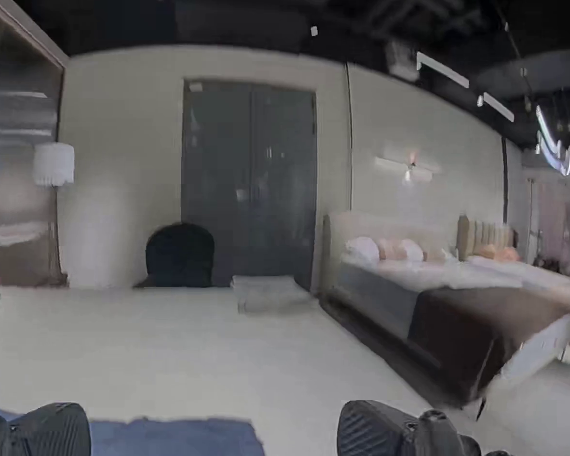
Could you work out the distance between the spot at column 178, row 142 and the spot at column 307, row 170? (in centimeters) About 137.6 centimeters apart.
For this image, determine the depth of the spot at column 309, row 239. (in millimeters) Maybe 3049 millimeters.
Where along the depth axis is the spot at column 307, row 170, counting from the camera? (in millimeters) It's roughly 2991 millimeters from the lens.
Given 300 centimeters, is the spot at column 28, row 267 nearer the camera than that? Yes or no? Yes
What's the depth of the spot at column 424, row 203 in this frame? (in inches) Somewhere near 137.7 inches.
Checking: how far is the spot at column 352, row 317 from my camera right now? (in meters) Roughly 2.366 meters from the viewpoint.
